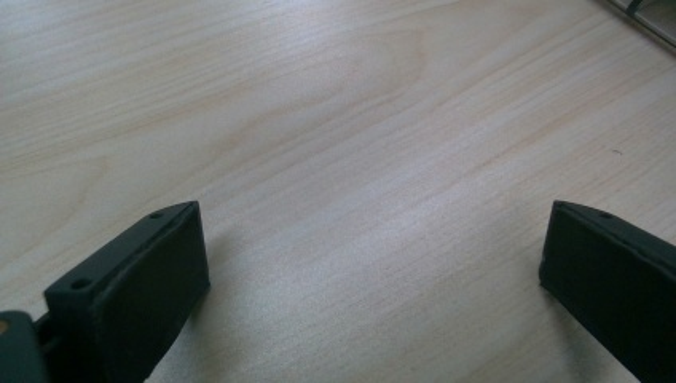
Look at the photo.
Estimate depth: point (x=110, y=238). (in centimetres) 10.1 centimetres or so.
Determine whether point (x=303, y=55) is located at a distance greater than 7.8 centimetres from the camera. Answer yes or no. yes
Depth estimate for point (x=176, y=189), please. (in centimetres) Roughly 11.0 centimetres from the viewpoint.
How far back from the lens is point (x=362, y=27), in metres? Roughly 0.142 metres from the viewpoint.
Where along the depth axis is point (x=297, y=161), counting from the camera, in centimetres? I'd say 11.4 centimetres.
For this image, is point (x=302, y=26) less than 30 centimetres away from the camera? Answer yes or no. yes
